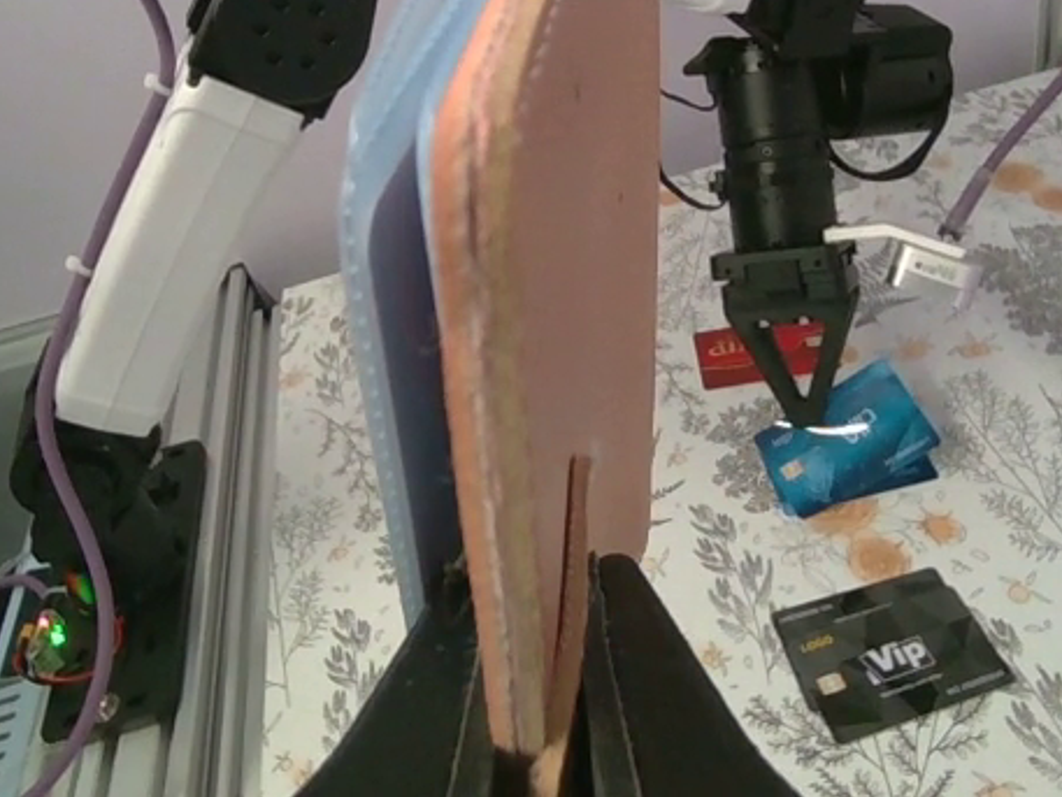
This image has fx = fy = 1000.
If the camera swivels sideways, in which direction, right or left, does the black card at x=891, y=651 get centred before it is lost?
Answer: Right
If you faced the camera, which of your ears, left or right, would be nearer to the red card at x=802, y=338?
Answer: Left
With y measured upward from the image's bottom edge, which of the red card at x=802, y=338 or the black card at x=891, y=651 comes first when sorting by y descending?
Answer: The red card
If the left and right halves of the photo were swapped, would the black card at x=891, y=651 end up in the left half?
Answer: Yes
